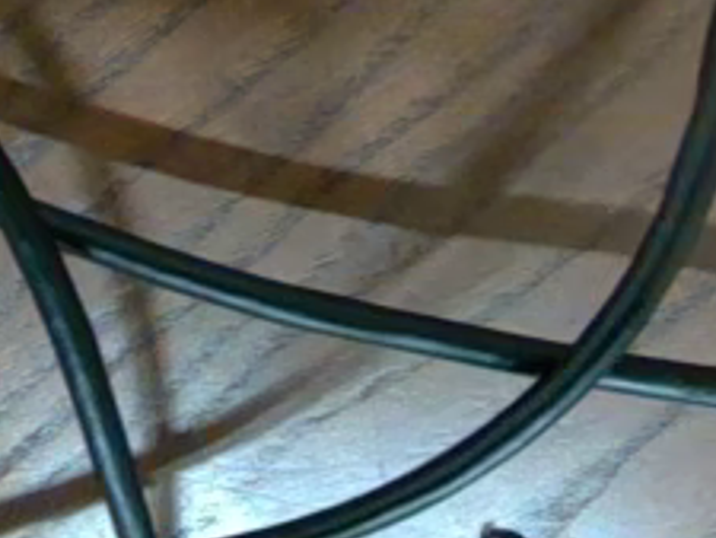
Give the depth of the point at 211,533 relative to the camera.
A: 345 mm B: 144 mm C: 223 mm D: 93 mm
B

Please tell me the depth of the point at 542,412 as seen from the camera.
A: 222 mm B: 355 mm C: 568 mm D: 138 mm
D

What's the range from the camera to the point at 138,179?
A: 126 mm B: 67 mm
A

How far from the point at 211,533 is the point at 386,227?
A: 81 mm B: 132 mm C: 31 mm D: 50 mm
D

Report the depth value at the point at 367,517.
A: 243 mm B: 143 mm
B

